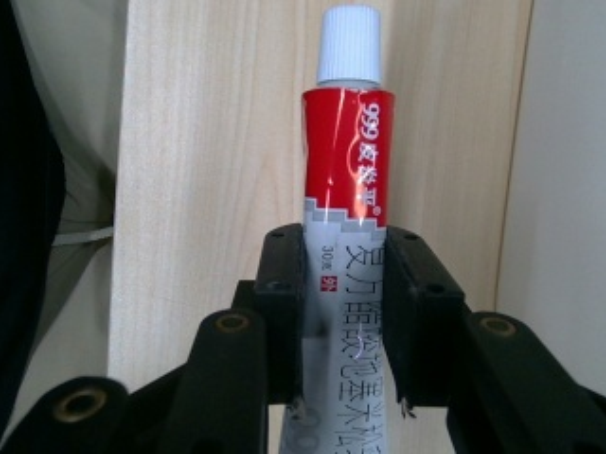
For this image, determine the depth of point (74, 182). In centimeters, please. 28.1 centimeters
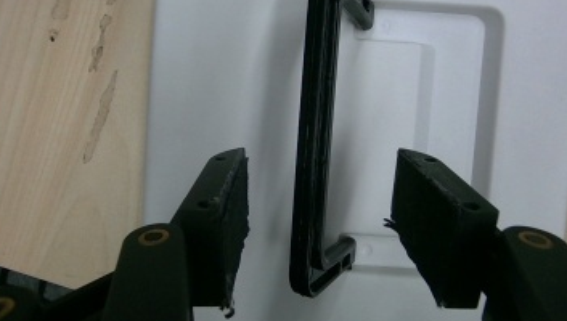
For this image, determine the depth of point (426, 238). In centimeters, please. 8.3 centimeters
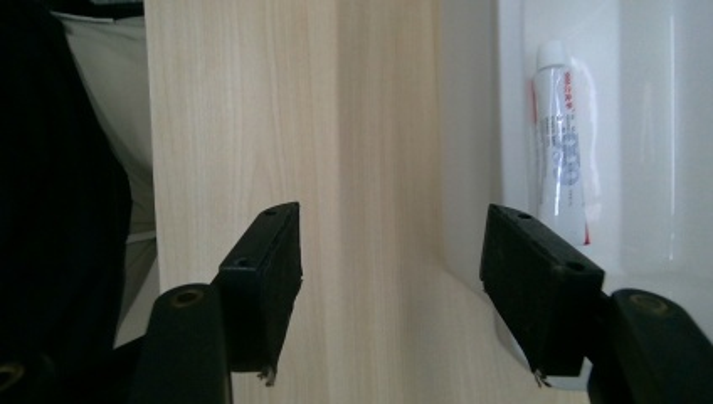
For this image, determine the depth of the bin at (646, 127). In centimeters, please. 24.2 centimeters
